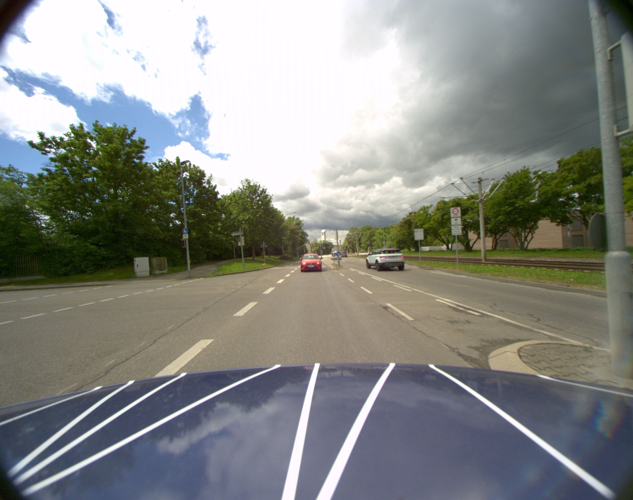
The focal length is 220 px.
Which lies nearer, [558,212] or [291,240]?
[558,212]

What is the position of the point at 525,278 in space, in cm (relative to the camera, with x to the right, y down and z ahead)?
(845, 105, 903)

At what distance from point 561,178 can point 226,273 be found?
28.5 metres

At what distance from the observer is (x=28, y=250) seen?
14.6 metres

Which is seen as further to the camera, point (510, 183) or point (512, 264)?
point (510, 183)

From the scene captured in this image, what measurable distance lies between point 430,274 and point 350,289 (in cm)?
706

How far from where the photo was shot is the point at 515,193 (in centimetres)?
2128

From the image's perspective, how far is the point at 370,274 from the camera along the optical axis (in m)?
15.2

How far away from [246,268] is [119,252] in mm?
10339

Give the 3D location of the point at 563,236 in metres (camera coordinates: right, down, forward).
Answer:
(37.18, -2.46, 33.68)

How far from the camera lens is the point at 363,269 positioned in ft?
63.1

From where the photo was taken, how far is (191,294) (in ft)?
32.8

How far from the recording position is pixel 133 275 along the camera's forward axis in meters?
17.0

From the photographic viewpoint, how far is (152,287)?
501 inches

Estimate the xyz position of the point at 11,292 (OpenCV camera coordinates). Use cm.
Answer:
(-1670, 220, 1214)

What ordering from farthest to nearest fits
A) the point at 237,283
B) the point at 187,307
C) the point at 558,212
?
the point at 558,212 → the point at 237,283 → the point at 187,307

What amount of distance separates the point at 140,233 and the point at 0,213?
710cm

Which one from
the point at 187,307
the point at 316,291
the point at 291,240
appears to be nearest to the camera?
the point at 187,307

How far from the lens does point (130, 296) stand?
9835 millimetres

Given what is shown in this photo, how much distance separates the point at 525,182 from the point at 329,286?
22776 mm

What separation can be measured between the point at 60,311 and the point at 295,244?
41.4 m

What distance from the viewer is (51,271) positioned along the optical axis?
15491mm

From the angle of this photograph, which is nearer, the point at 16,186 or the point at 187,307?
the point at 187,307
